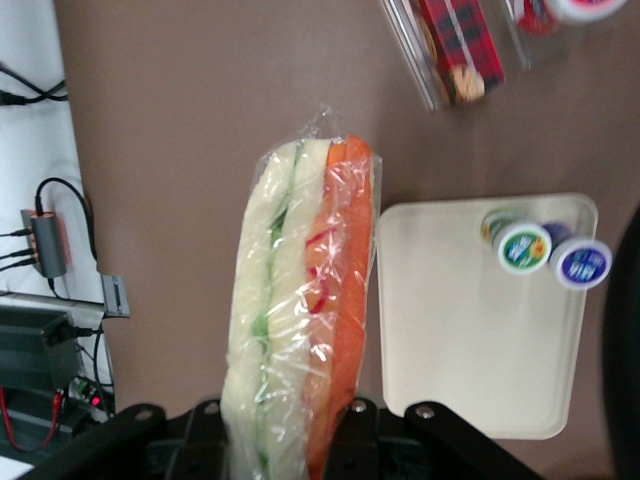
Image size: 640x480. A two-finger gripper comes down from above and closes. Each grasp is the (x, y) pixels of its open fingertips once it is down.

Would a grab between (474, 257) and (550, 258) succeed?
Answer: No

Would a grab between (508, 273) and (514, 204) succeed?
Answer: Yes

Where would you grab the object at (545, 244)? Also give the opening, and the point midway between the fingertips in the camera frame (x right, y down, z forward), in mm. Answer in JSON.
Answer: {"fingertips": [[487, 261], [542, 216]], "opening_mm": 77, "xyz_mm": [216, -1, 436]}

